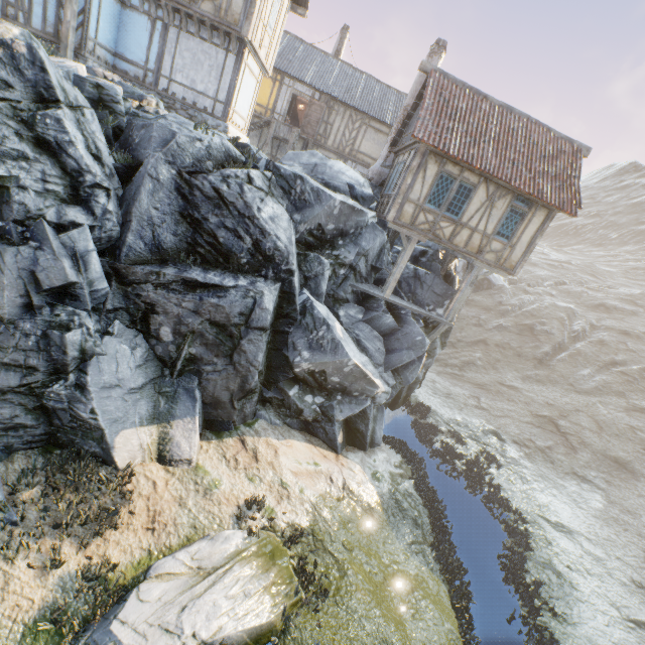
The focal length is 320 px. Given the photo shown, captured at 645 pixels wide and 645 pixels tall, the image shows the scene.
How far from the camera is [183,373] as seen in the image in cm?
901

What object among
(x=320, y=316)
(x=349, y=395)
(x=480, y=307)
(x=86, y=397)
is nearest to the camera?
(x=86, y=397)

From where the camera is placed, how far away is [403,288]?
1612cm

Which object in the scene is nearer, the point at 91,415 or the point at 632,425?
the point at 91,415

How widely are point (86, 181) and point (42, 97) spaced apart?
1.64 meters

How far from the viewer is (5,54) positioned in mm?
6082

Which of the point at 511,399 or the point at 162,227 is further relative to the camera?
the point at 511,399

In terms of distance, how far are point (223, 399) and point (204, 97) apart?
12.4m

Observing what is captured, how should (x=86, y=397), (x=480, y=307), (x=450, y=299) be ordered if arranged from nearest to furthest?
(x=86, y=397) → (x=450, y=299) → (x=480, y=307)

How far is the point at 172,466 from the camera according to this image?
8180 millimetres

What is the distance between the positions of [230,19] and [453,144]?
955 cm

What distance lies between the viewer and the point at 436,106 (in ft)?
41.8

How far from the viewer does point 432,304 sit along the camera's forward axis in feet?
51.6

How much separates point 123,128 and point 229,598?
11.4m

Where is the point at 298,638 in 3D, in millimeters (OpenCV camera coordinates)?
(-477, 6364, 6496)

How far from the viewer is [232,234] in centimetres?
950

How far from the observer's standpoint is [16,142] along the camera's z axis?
5.93m

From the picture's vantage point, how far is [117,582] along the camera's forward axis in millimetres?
5969

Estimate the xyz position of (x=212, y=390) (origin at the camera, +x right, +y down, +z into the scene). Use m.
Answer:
(-3.22, 1.99, 9.42)

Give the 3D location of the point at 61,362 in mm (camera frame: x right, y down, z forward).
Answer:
(-5393, 824, 6676)

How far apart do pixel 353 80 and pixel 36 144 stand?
22809 millimetres

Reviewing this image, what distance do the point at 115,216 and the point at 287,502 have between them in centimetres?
873
